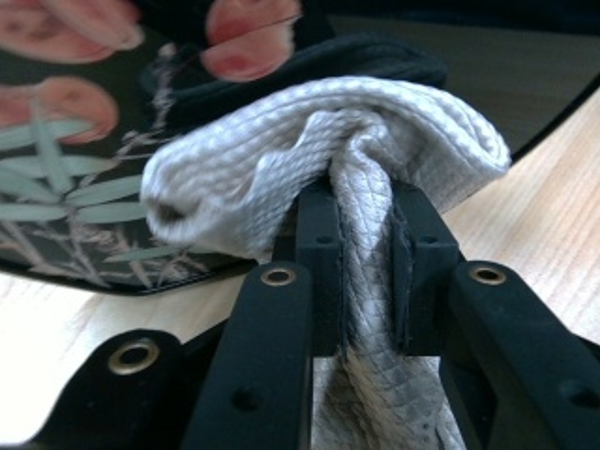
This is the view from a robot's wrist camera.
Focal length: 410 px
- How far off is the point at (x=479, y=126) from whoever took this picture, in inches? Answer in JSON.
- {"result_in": 3.6}
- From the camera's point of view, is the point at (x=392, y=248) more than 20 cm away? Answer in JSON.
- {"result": false}
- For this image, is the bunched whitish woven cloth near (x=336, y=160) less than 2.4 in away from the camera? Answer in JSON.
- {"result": false}
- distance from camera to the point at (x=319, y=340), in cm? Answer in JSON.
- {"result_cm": 8.4}
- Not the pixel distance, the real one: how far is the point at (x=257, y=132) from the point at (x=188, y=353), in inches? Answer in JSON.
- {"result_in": 1.7}
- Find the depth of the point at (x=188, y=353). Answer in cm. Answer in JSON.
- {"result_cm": 6.8}
